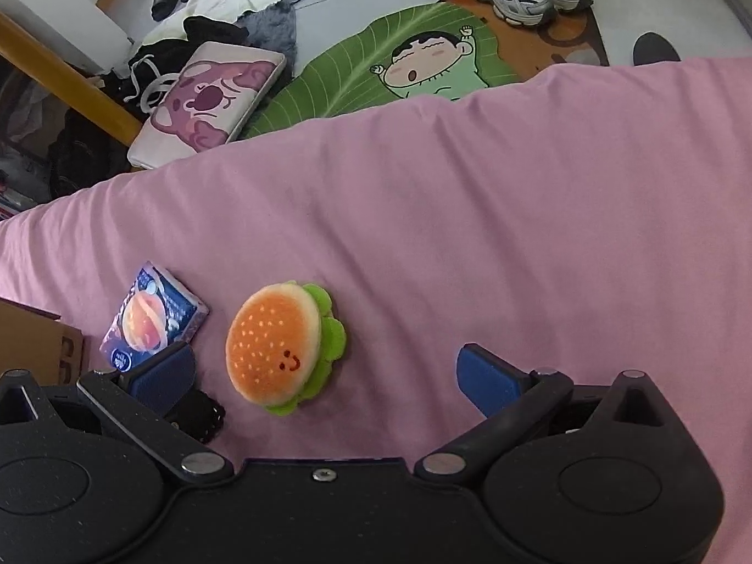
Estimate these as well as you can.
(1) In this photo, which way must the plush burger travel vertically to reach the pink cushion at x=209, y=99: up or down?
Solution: up
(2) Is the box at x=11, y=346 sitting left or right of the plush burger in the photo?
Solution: left
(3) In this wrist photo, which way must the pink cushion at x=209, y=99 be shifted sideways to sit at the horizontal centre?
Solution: right
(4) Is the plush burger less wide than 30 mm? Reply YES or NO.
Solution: NO
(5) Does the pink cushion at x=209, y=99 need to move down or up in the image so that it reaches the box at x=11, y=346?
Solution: down
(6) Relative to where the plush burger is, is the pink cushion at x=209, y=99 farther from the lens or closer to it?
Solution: farther
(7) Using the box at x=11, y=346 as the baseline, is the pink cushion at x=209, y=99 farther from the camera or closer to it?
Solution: farther
